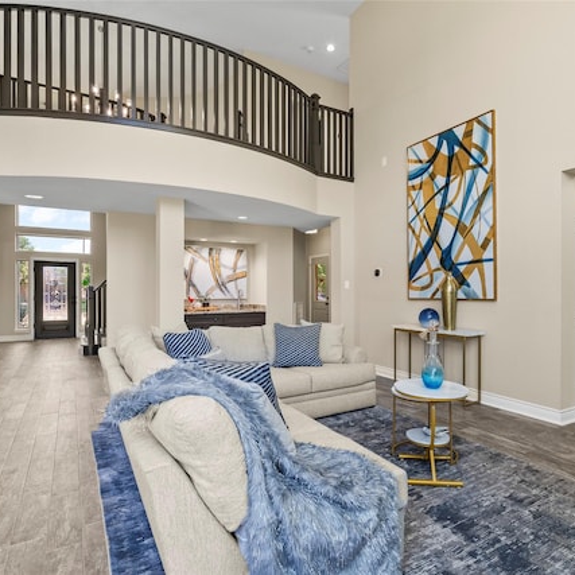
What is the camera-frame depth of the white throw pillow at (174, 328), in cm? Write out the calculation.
Edge pixels: (150, 329), (188, 329)
True size across the line of sight ≈ 34.9 cm
Size in pixels = 188 − 150 = 38 px
Focal length ≈ 410 px
Distance = focal length × true size / size in pixels = 410 × 34.9 / 38 = 376.6 cm
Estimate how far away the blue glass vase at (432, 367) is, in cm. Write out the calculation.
Edge pixels: (432, 339), (432, 389)
True size across the line of sight ≈ 34.3 cm
Size in pixels = 389 − 339 = 50 px
Distance = focal length × true size / size in pixels = 410 × 34.3 / 50 = 281.3 cm
